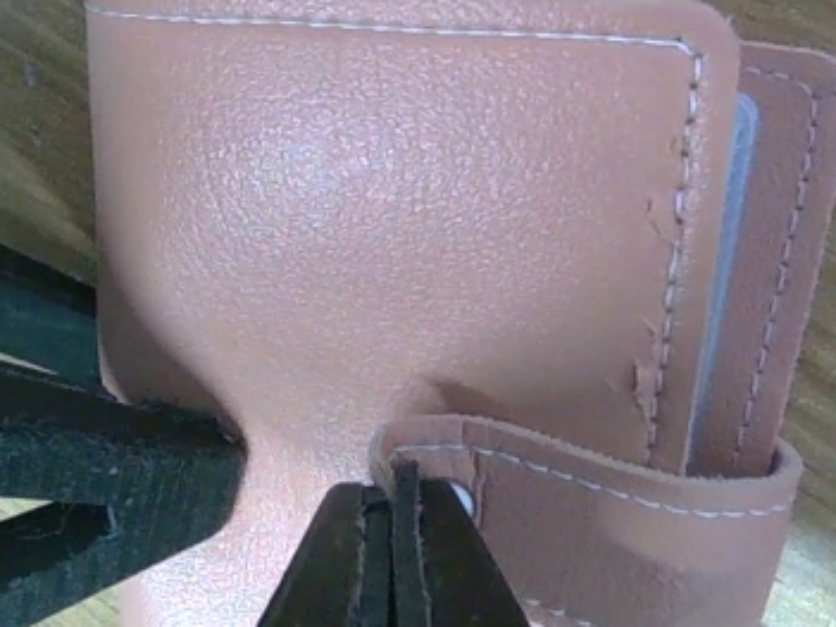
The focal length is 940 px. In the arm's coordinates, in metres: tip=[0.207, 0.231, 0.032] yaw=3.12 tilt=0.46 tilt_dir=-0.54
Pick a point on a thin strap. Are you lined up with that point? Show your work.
Thin strap: at (622, 551)
Spot straight below the gripper: (468, 430)
Error right in the picture ≈ 0.023 m
Error up in the picture ≈ 0.000 m
Picture right, in the arm's axes = (cos(yaw), sin(yaw)) = (cos(3.12), sin(3.12)) = (-1.000, 0.022)
Picture up, in the arm's axes = (-sin(yaw), cos(yaw)) = (-0.022, -1.000)
Move = error right × picture right + error up × picture up = 0.023 × (-1.000, 0.022) + 0.000 × (-0.022, -1.000) = (-0.023, 0.001) m
Goal = tip + move = (0.207, 0.231) + (-0.023, 0.001) = (0.184, 0.232) m
Distance to move = √((-0.023)² + 0.001²) = 0.023 m
Lined up (within 0.02 m)? 0.023 ≥ 0.02, so no
